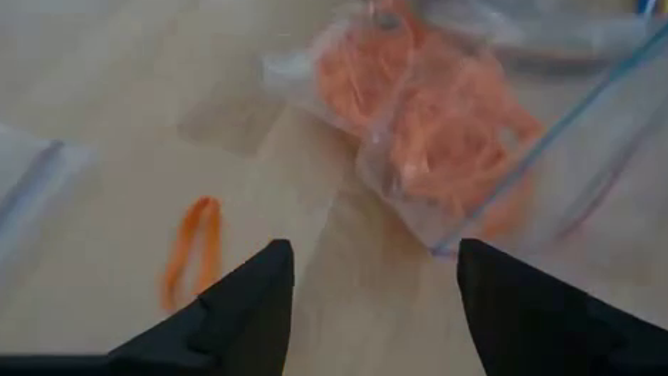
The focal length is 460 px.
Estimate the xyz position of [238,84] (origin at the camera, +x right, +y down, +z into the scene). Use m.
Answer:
(-0.050, -0.055, 0.243)

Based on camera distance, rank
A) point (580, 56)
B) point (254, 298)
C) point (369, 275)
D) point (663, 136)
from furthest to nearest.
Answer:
1. point (580, 56)
2. point (663, 136)
3. point (369, 275)
4. point (254, 298)

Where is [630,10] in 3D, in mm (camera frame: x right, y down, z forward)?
(199, -119, 303)

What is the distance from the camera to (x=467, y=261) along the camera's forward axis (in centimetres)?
10.1

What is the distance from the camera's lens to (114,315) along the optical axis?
163 millimetres

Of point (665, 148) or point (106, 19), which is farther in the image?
point (106, 19)

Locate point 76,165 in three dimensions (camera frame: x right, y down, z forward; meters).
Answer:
(-0.115, -0.010, 0.205)

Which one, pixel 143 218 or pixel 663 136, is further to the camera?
pixel 663 136

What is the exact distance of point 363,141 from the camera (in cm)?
21.4

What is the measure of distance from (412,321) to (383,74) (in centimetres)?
13.7

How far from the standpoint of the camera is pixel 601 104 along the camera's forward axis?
0.799 feet

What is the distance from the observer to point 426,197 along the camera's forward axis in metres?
0.197

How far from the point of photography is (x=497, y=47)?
0.892 feet

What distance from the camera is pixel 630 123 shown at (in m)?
0.236

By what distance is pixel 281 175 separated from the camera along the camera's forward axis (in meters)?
0.206

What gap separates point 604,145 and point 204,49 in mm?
219

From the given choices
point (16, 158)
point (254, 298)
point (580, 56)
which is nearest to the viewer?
point (254, 298)

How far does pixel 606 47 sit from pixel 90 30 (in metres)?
0.307

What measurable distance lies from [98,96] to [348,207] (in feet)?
0.468

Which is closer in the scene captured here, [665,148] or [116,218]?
[116,218]

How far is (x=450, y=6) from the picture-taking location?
297 mm

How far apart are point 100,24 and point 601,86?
29.3 cm

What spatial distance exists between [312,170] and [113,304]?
3.76 inches
